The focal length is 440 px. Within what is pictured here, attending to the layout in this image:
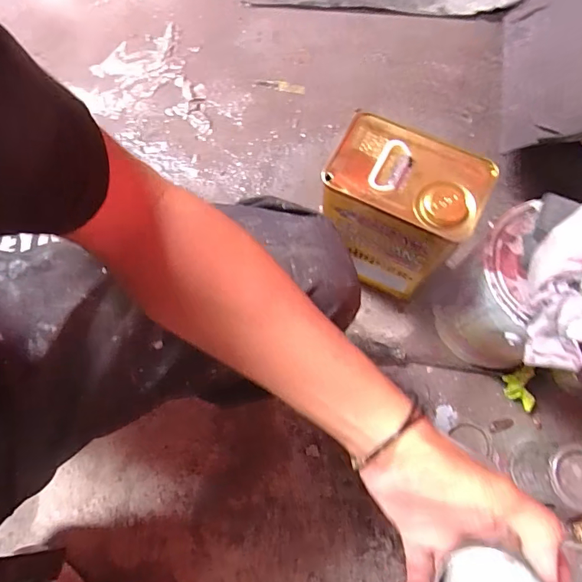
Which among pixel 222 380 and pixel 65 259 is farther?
pixel 222 380

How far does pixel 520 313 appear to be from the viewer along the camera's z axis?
44.5 centimetres

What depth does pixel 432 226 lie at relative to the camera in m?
0.444

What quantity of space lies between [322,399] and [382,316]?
38.5 centimetres

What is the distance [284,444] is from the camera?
2.008 feet

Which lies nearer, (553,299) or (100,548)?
(553,299)

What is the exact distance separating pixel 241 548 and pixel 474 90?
80.0cm

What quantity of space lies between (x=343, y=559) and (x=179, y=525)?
22.2 centimetres

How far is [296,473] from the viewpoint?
59.8 centimetres

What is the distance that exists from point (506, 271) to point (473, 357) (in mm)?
191

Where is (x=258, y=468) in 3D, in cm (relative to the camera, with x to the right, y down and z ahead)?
(-4.5, 24.6, 60.6)

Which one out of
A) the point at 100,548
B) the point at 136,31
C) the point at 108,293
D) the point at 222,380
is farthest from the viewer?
the point at 136,31

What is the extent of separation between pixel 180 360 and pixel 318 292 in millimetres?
124

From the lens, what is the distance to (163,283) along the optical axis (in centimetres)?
28.0

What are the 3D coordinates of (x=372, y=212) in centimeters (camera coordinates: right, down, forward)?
(8.6, -8.3, 46.2)

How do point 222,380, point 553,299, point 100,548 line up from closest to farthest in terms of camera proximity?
point 222,380 → point 553,299 → point 100,548

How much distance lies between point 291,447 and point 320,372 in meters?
0.365

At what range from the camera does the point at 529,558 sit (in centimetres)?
26.4

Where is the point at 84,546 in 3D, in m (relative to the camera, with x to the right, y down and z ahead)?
(-0.274, 0.340, 0.582)

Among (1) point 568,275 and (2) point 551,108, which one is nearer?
(1) point 568,275

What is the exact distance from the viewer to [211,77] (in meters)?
0.798

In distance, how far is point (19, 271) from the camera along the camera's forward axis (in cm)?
32.4

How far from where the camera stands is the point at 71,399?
13.60 inches
